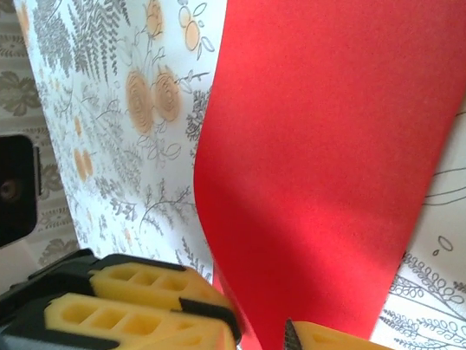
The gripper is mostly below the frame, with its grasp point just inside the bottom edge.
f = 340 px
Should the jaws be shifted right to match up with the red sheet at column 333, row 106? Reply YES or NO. YES
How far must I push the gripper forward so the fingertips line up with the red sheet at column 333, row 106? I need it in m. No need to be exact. I'd say 0.04 m.
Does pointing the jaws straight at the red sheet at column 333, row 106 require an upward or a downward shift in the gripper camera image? Shift up, then it points at the red sheet at column 333, row 106.
